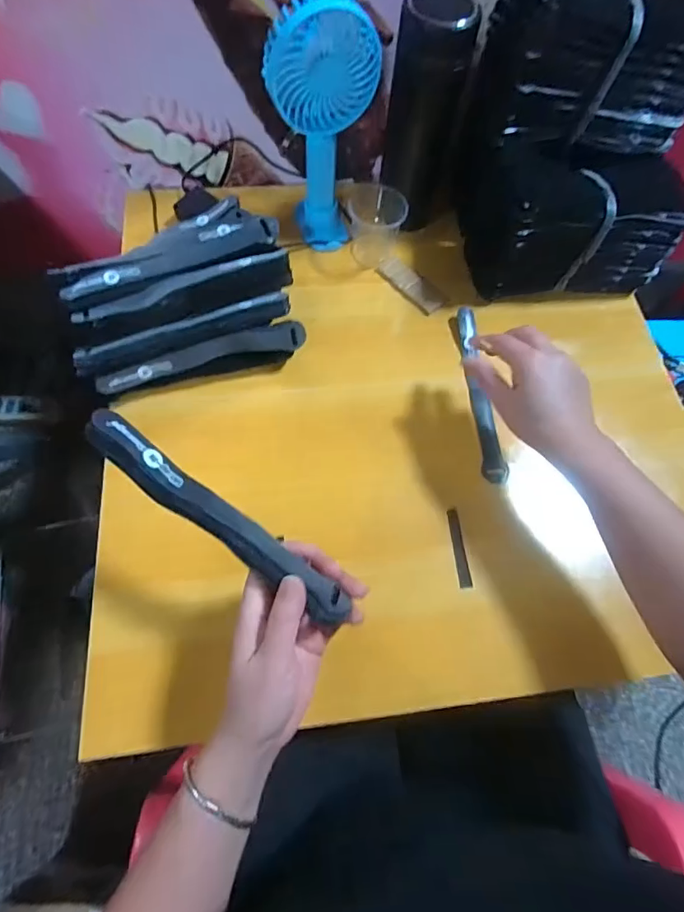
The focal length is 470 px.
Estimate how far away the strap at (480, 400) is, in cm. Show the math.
Opposite edges: (462, 307), (497, 485)
Actual size ≈ 19.3 cm
Apparent size = √((497 - 462)² + (485 - 307)²) = 181 px
Depth = focal length × actual size / apparent size = 470 × 19.3 / 181 = 50.1 cm
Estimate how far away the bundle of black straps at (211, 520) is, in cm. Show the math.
Opposite edges: (88, 421), (348, 622)
Actual size ≈ 21.0 cm
Apparent size = √((348 - 88)² + (622 - 421)²) = 329 px
Depth = focal length × actual size / apparent size = 470 × 21.0 / 329 = 30.0 cm
